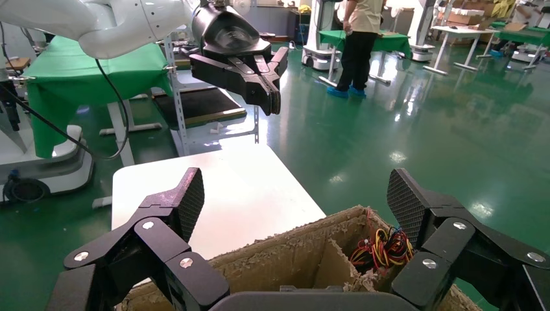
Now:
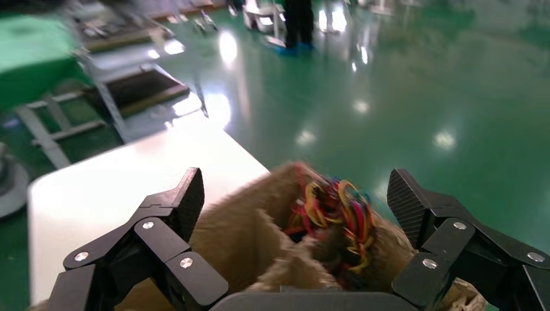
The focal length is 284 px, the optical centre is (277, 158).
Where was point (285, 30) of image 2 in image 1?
[340, 71]
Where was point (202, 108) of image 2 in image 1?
[255, 133]
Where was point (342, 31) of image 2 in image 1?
[393, 82]
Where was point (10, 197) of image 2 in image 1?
[76, 174]
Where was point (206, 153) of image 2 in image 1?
[264, 177]
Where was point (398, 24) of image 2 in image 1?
[449, 84]
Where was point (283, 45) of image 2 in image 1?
[334, 85]
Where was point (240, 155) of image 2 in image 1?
[293, 185]
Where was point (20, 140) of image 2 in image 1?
[91, 127]
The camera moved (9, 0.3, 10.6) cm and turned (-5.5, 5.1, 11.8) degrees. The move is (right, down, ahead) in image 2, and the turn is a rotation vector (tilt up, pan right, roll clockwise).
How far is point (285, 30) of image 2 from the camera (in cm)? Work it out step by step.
Same point in image 1: (340, 71)
Lens distortion: small
Without the rotation = (340, 71) rotated by (5.5, -5.1, -11.8) degrees = (294, 33)
Shift in x = 294 - 285 = 9 px, too small to triangulate
Depth ≈ 342.7 cm
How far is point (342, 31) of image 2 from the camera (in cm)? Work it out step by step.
Same point in image 1: (393, 82)
Lens distortion: small
Without the rotation = (393, 82) rotated by (5.5, -5.1, -11.8) degrees = (347, 35)
Shift in x = 347 - 342 = 5 px, too small to triangulate
Depth ≈ 385.9 cm
